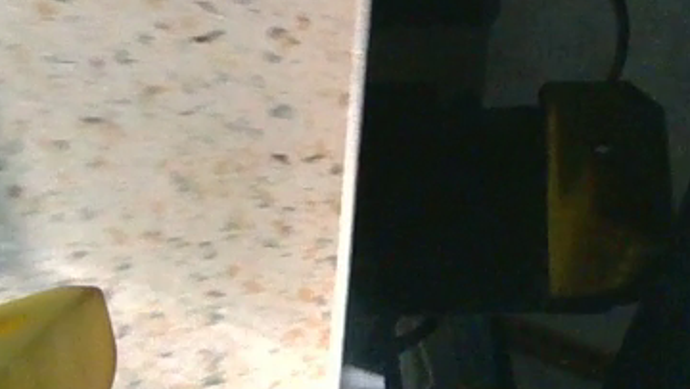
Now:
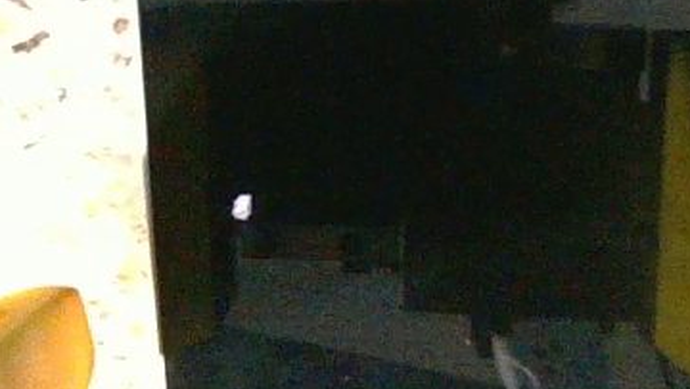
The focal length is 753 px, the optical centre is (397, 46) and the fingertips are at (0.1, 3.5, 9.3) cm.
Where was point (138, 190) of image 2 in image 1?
[260, 157]
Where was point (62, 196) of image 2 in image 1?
[200, 155]
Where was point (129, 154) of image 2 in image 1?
[260, 128]
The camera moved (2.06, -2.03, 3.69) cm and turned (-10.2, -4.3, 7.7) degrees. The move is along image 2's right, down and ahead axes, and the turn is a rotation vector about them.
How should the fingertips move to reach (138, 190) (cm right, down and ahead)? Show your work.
In image 1: (260, 157)
Lens distortion: small
With the camera's turn undone = (260, 157) rotated by (10.2, 4.3, -7.7) degrees = (326, 35)
Disparity in x = 326 − 138 = 188 px
Pixels from centre = 326 − 397 = -71 px
Depth = (focal length × move right − pixels from centre × move ahead) / disparity = (753 × 2.06 − (-71) × 3.69) / 188 = (1551.18 − (-261.99)) / 188 = 1813.17 / 188 = 9.6 cm
Right of the camera = (x − centre x) × depth / focal length = (138 − 397) × 9.6 / 753 = -3.3 cm
Down from the camera = (y − centre y) × depth / focal length = (190 − 46) × 9.6 / 753 = 1.8 cm
From the fingertips = (right, down, depth) − fingertips = (-3.3, 1.8, 9.6) − (0.1, 3.5, 9.3) = (-3.4, -1.7, 0.3) cm
If I closed now, would that point be between the fingertips? maybe
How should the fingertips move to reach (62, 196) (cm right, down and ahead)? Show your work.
In image 1: (200, 155)
Lens distortion: small
With the camera's turn undone = (200, 155) rotated by (10.2, 4.3, -7.7) degrees = (268, 41)
Disparity in x = 268 − 62 = 206 px
Pixels from centre = 268 − 397 = -129 px
Depth = (focal length × move right − pixels from centre × move ahead) / disparity = (753 × 2.06 − (-129) × 3.69) / 206 = (1551.18 − (-476.01)) / 206 = 2027.19 / 206 = 9.8 cm
Right of the camera = (x − centre x) × depth / focal length = (62 − 397) × 9.8 / 753 = -4.4 cm
Down from the camera = (y − centre y) × depth / focal length = (196 − 46) × 9.8 / 753 = 2.0 cm
From the fingertips = (right, down, depth) − fingertips = (-4.4, 2.0, 9.8) − (0.1, 3.5, 9.3) = (-4.5, -1.5, 0.5) cm
If I closed now, would that point be between the fingertips? maybe
